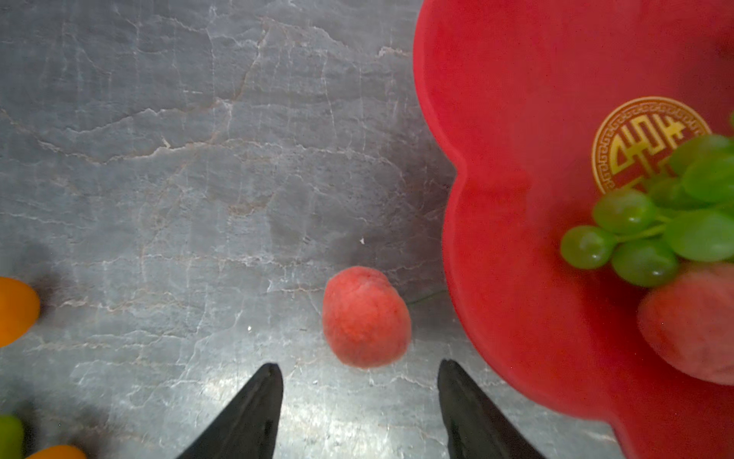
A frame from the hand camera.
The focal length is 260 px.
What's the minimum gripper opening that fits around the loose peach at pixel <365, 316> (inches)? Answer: 1.4
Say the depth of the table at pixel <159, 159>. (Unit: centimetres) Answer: 14.5
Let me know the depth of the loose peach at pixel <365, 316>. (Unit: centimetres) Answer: 9.8
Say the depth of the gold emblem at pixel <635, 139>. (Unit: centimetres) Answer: 13.0
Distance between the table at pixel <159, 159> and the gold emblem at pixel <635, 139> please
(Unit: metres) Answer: 0.252
